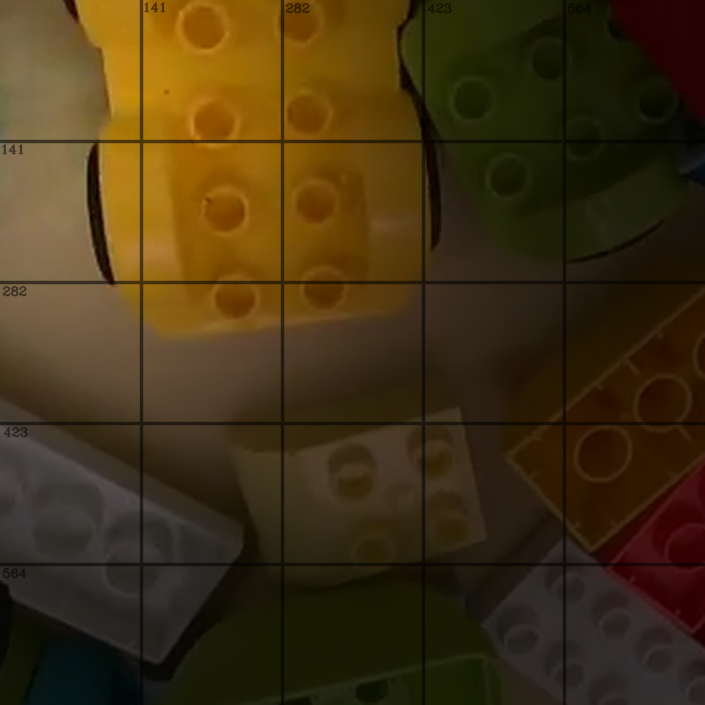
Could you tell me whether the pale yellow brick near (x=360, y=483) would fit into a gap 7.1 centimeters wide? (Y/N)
Y

